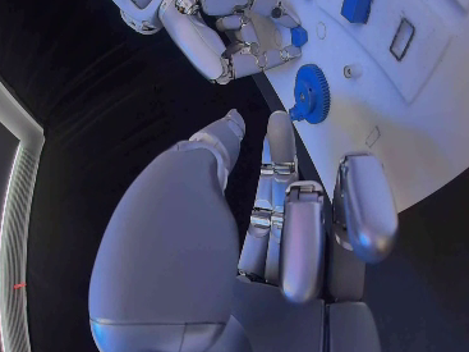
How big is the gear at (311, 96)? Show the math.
Physical size ≈ 5.8 cm
Opposite edges: (307, 121), (317, 67)
Apparent size = √((317 − 307)² + (121 − 67)²) = 55 px
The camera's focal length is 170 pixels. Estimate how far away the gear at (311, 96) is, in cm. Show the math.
Depth = focal length × physical size ÷ apparent size = 170 × 5.8 ÷ 55 = 17.9 cm
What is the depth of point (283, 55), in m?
0.185
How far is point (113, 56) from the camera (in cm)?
97.4
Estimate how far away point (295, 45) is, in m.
0.185
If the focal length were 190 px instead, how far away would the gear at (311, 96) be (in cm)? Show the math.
Depth = focal length × physical size ÷ apparent size = 190 × 5.8 ÷ 55 = 20.0 cm
